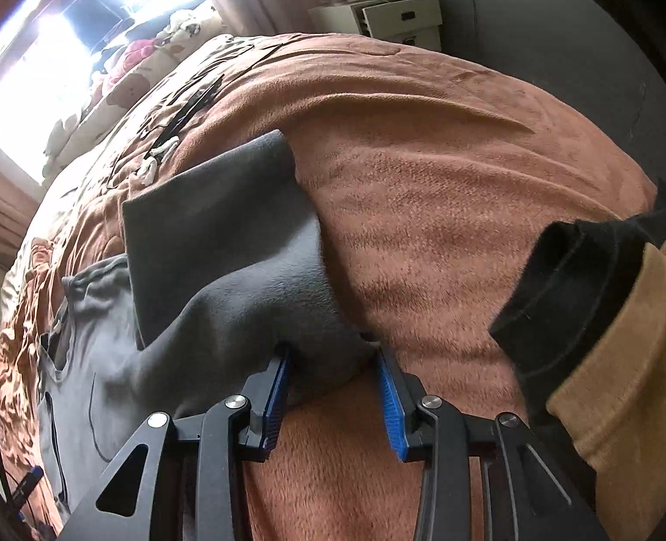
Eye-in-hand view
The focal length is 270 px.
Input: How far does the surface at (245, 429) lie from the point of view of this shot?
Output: 6.7 centimeters
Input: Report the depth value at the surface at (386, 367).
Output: 9.5 centimeters
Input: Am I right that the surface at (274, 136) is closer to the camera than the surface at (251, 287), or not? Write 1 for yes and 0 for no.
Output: 0
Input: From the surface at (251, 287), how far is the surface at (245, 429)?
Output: 6.2 centimeters
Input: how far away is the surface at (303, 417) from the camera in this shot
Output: 11.1 centimeters
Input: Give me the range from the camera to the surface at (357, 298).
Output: 12.9 centimeters
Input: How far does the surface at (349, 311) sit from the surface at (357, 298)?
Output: 0.7 centimeters
